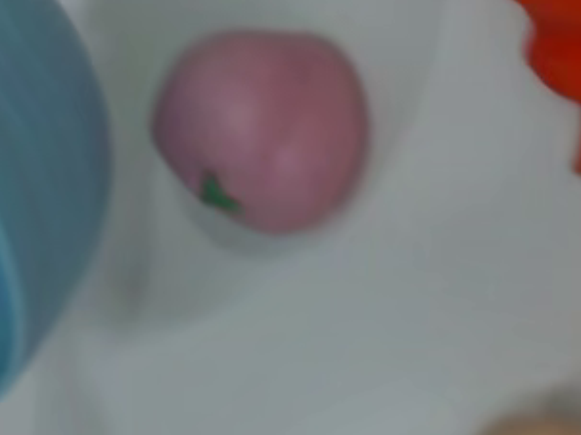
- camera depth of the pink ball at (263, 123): 12.4 in
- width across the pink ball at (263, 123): 2.4 in
